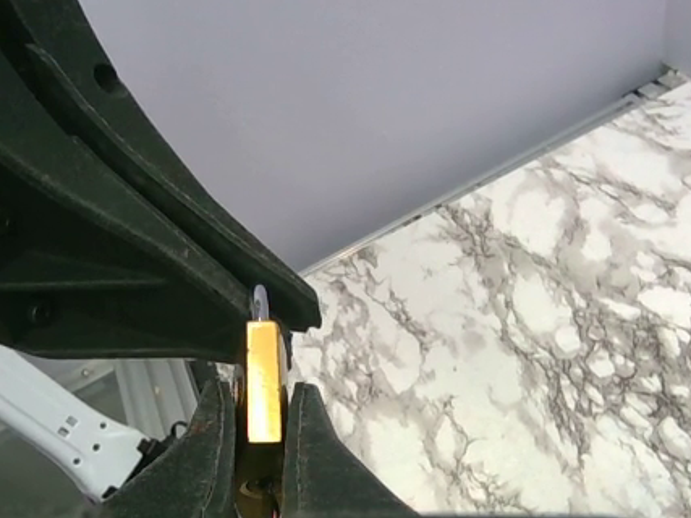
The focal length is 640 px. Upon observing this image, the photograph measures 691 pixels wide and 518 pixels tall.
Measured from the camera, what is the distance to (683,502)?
0.525 meters

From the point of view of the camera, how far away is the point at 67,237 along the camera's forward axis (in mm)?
153

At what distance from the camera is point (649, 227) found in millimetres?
719

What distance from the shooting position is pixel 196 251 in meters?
0.149

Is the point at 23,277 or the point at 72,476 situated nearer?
the point at 23,277

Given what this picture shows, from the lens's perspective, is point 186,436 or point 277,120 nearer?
point 186,436

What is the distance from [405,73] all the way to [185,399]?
455 millimetres

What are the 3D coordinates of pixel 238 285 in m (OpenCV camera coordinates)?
(-0.026, 0.007, 0.154)

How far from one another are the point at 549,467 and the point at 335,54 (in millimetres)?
466

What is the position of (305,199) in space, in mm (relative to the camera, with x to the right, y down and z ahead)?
(-51, -72, 796)

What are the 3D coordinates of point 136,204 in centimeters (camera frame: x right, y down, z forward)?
(-4.8, -1.2, 14.5)

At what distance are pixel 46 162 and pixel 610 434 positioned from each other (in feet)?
1.862

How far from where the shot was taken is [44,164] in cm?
13.3

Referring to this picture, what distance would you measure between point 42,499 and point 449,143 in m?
0.659

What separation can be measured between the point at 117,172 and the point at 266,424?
7.5 centimetres

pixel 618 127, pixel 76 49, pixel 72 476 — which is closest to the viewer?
pixel 76 49

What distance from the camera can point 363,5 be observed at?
678mm

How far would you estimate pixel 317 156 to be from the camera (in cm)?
76.6

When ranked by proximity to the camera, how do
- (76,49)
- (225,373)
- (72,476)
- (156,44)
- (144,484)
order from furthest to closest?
(225,373), (156,44), (72,476), (76,49), (144,484)

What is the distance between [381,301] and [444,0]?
0.335 metres

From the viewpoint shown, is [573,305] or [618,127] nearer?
[573,305]

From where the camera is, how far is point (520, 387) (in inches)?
24.91

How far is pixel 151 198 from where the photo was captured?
15.2 cm
